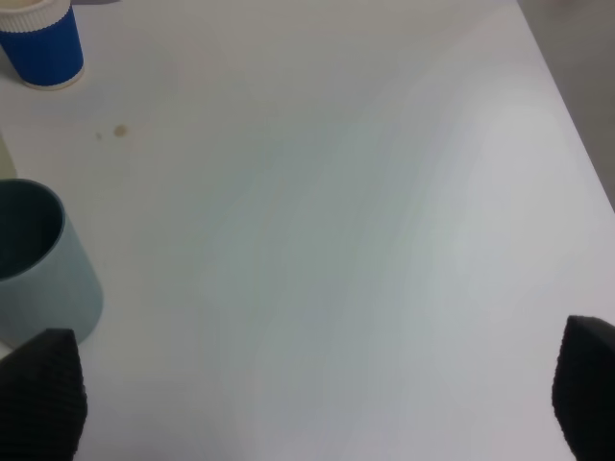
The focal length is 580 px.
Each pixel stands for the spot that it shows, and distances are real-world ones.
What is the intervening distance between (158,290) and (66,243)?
7.6 centimetres

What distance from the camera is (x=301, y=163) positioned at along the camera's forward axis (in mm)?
479

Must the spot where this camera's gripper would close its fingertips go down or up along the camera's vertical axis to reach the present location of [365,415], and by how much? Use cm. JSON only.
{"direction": "down", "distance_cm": 7.9}

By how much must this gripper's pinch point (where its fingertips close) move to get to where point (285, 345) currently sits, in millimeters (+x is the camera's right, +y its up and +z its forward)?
(-17, -42, 257)

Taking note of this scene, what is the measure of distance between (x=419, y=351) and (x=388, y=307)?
36 millimetres

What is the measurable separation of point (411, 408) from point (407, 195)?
0.576 feet

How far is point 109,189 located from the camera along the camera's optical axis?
45.1 cm

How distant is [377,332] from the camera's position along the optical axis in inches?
15.17

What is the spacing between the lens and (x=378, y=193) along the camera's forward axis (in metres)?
0.463

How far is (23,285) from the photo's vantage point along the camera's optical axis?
315 mm

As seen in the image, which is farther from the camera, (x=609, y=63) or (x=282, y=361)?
(x=609, y=63)

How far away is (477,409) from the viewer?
356 millimetres

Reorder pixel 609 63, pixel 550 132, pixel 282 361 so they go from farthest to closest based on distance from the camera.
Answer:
1. pixel 609 63
2. pixel 550 132
3. pixel 282 361

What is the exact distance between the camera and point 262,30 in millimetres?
593

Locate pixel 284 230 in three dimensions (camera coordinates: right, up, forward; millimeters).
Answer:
(-15, 3, 435)

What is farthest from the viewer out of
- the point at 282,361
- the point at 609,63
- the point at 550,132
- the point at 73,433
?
the point at 609,63

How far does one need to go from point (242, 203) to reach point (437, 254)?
15.3cm

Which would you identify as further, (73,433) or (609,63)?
(609,63)

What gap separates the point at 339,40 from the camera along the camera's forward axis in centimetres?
58.9

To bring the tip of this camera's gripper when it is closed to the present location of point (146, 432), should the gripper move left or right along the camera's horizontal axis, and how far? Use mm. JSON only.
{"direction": "left", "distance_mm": 97}

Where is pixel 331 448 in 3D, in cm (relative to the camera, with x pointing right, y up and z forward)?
(1.5, -12.4, 33.8)

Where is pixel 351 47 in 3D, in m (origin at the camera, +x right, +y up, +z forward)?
(0.046, 0.187, 0.583)

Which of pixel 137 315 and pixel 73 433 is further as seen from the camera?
pixel 137 315

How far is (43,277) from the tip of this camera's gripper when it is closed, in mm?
252

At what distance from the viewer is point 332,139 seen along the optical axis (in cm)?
49.8

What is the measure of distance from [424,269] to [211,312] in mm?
154

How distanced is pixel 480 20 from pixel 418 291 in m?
0.358
